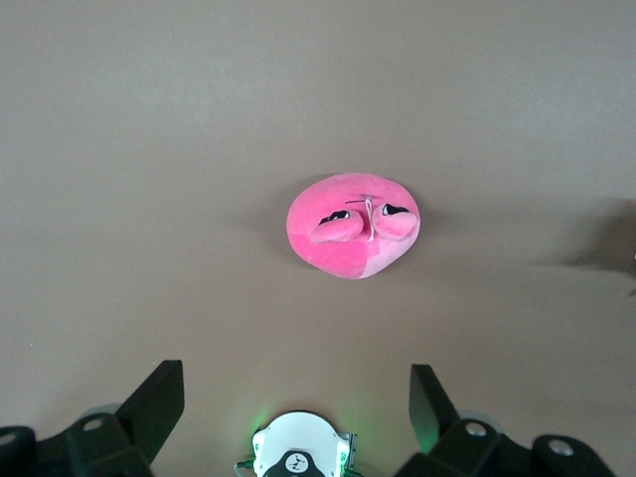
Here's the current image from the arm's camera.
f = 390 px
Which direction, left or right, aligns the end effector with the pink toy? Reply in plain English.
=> From what I can see, right.
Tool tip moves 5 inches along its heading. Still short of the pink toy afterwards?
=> Yes
